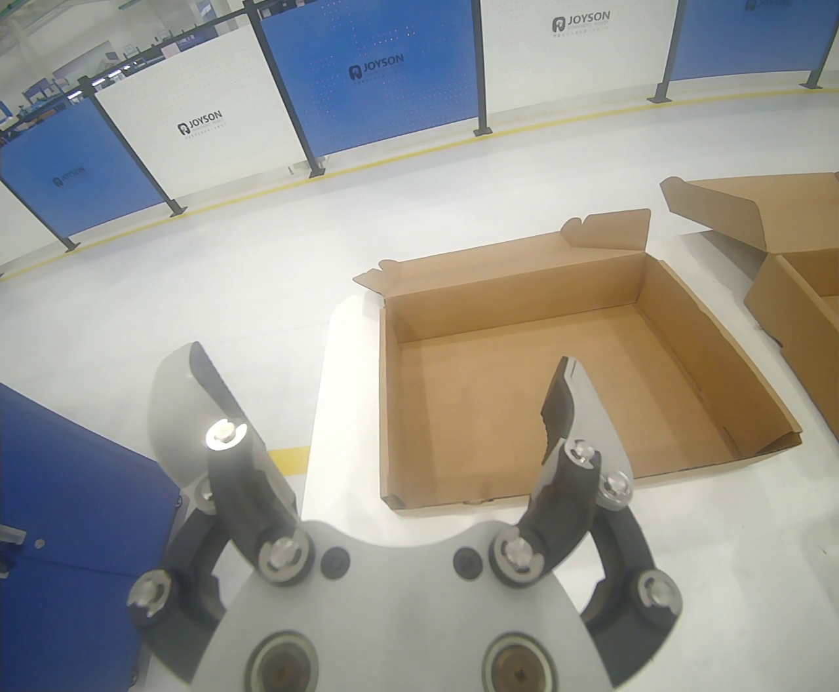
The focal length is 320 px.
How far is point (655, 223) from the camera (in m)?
1.517
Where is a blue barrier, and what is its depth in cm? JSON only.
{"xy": [368, 71], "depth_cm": 227.0}
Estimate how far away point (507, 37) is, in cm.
213.5
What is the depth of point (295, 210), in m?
2.448
